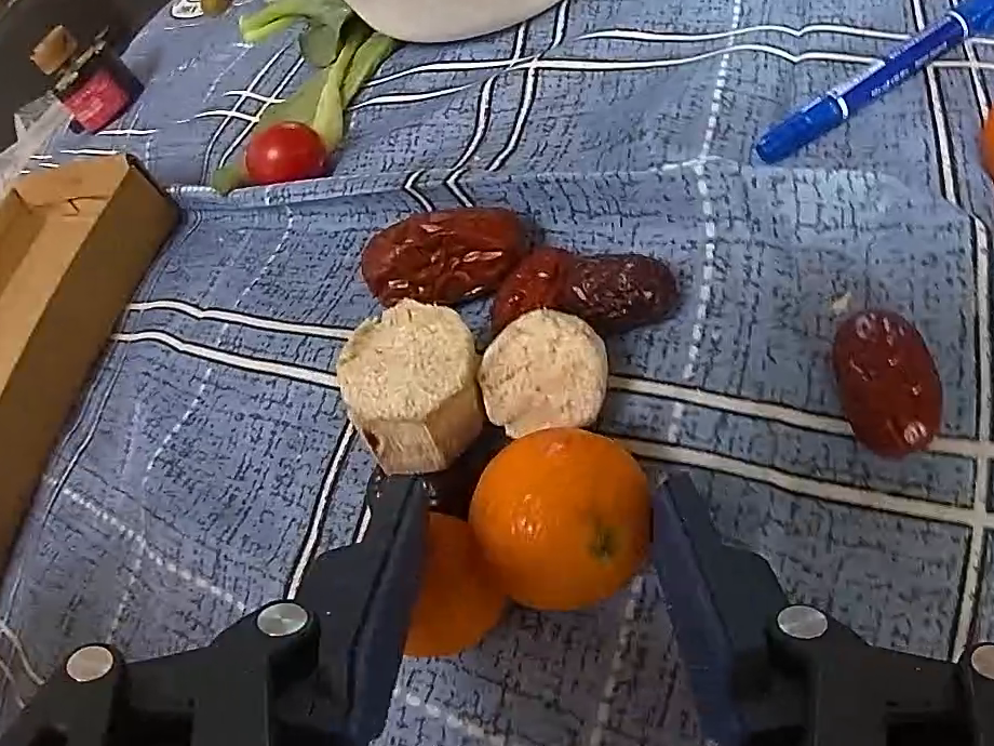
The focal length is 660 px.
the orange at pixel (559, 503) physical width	3.2 centimetres
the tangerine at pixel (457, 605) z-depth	11.6 centimetres
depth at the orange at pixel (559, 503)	11.2 centimetres
